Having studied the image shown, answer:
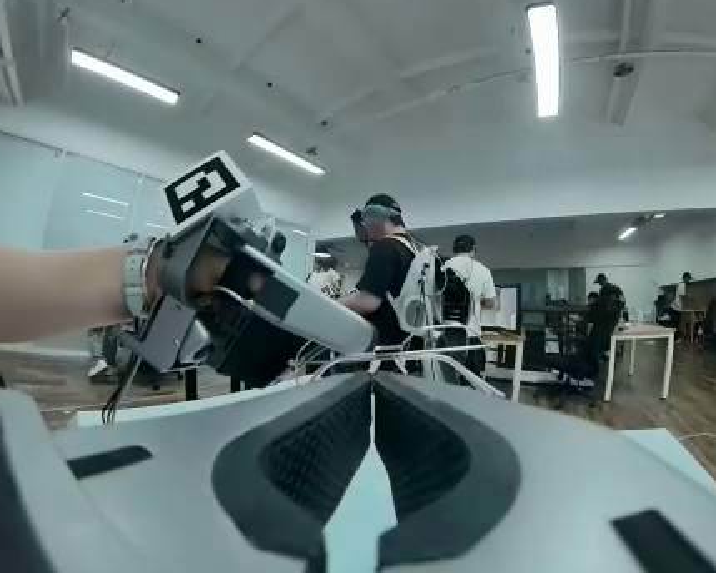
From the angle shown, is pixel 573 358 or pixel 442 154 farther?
pixel 442 154

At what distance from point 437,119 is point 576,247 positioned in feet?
13.587

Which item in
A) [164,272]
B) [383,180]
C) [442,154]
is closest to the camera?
[164,272]

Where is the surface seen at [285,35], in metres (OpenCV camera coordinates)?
(-0.835, -2.657, 1.891)

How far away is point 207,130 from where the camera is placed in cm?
333.9

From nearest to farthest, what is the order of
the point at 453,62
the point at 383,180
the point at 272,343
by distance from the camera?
the point at 272,343 < the point at 453,62 < the point at 383,180

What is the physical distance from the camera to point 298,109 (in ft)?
10.053

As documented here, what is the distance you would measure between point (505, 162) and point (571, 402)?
10.013 feet

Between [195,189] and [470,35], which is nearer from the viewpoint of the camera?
[195,189]

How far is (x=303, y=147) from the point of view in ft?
13.003

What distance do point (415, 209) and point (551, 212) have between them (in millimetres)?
1986

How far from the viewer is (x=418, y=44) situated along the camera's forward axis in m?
1.900

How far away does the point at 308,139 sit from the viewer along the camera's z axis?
3733mm

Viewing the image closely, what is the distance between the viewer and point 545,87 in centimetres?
134.5

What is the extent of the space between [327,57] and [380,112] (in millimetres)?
1096

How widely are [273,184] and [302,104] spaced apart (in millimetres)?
1817

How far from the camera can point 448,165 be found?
11.115 feet

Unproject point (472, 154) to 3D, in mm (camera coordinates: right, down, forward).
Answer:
(1673, -1917, 3152)

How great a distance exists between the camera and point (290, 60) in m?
2.235

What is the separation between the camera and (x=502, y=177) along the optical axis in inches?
116.13

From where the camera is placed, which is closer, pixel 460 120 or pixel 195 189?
pixel 195 189

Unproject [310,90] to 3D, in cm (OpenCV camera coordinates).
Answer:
(-66.6, -256.1, 271.9)

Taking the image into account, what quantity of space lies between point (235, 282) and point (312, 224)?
17.377ft
